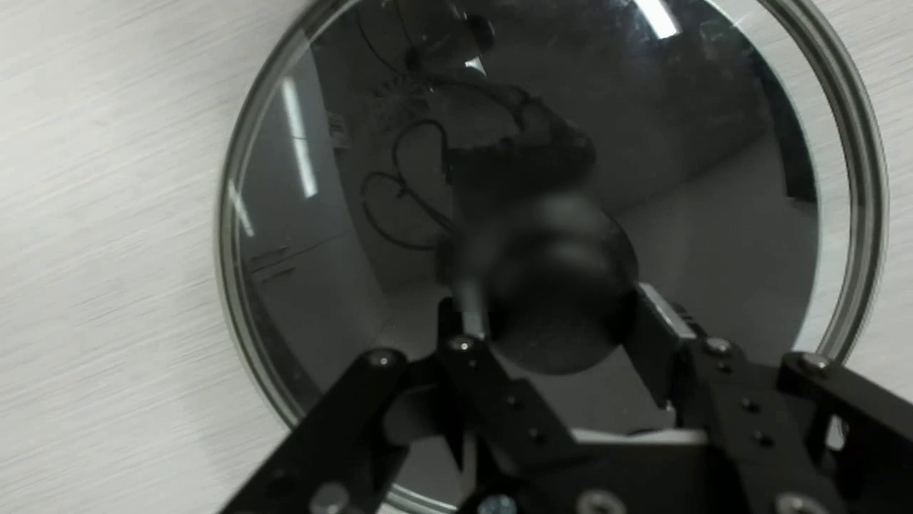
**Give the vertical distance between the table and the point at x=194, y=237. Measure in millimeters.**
0

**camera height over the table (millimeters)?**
335

